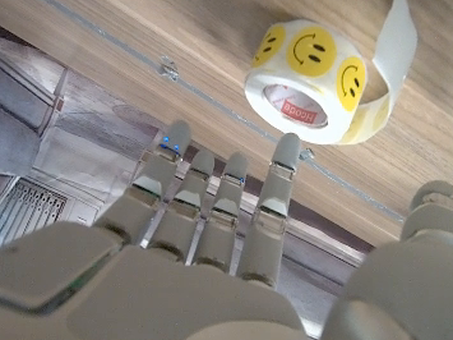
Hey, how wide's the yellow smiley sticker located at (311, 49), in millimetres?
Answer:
A grasp on the yellow smiley sticker located at (311, 49) requires a jaw opening of about 23 mm.
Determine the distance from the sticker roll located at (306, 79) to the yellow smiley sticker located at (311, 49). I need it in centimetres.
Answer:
Straight-line distance, the sticker roll located at (306, 79) to the yellow smiley sticker located at (311, 49): 1.5 cm.
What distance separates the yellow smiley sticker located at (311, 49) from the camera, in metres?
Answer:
The range from the camera to the yellow smiley sticker located at (311, 49) is 0.139 m.
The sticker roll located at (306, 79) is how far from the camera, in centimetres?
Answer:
Measured from the camera, the sticker roll located at (306, 79) is 13.8 cm away.
